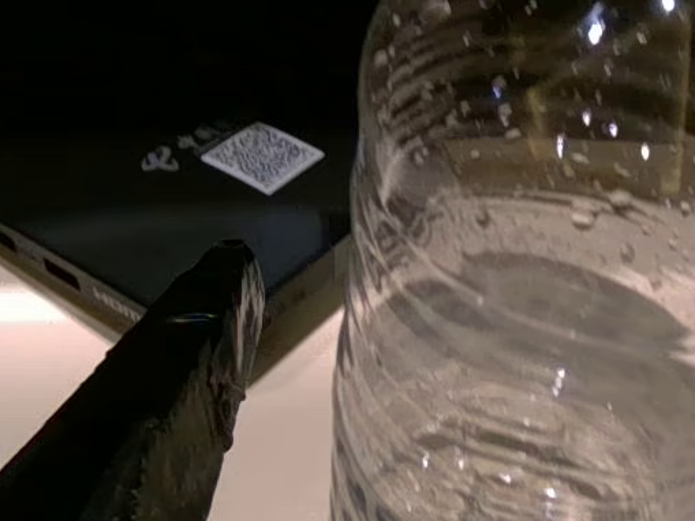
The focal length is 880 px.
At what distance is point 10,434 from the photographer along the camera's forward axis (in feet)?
0.76

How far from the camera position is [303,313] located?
260mm

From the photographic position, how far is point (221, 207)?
0.26 m

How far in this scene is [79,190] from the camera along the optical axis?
268 mm

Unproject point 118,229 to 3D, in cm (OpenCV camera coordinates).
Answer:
(-6.0, -0.8, 25.5)

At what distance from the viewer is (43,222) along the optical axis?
0.26 m

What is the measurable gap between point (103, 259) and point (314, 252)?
0.178 ft

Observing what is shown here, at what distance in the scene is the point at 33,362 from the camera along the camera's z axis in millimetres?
247

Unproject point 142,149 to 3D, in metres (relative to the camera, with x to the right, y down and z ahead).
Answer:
(-0.060, -0.033, 0.284)

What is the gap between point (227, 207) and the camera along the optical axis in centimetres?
26.3

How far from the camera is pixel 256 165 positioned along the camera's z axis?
27.9 centimetres

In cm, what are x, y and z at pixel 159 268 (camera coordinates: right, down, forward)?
(-4.8, 0.2, 24.5)

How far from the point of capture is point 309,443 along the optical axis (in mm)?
233
